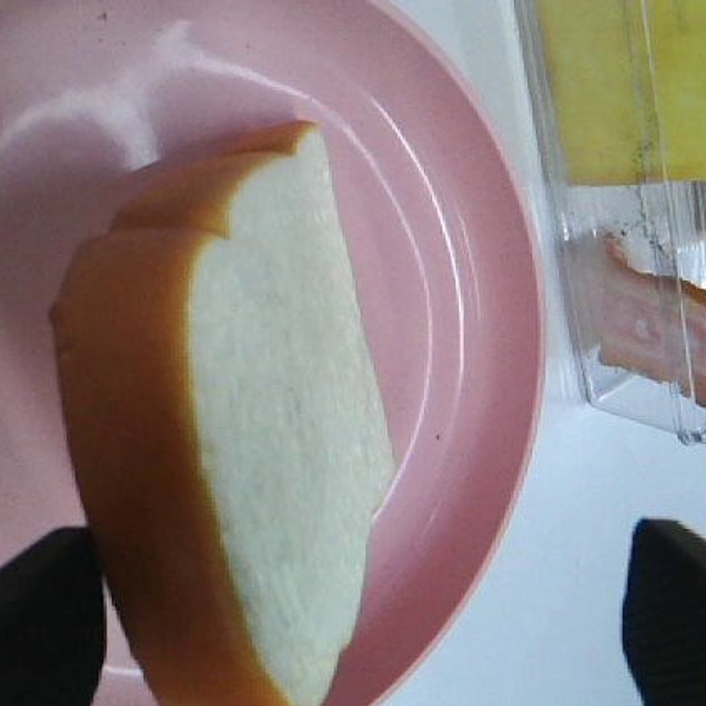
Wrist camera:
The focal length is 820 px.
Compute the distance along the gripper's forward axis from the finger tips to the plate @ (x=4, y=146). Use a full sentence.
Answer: The forward distance from the fingertips along the approach axis to the plate @ (x=4, y=146) is 9.0 centimeters.
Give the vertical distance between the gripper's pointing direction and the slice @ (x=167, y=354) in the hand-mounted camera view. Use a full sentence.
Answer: For the arm to point straight at the slice @ (x=167, y=354), its up/down shift in the gripper's own frame is 3.8 centimeters up.
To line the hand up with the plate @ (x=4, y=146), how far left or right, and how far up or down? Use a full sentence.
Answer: Pointing the fingers straight at the plate @ (x=4, y=146) calls for a shift of 7.9 centimeters left and 5.2 centimeters up.
